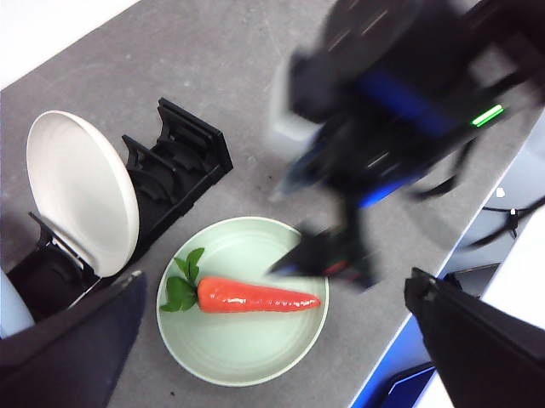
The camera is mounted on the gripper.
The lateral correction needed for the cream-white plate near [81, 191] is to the left.
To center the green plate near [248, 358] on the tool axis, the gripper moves 34 mm left and 238 mm down.
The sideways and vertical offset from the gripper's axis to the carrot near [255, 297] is 27 mm left and 180 mm down.
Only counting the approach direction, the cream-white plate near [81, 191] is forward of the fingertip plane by 343 mm.
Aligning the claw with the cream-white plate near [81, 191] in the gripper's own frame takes 245 mm left and 82 mm down.
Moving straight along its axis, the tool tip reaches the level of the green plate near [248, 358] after 227 mm.
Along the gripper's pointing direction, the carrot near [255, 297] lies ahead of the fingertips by 259 mm.
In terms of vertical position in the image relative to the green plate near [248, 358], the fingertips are further up.
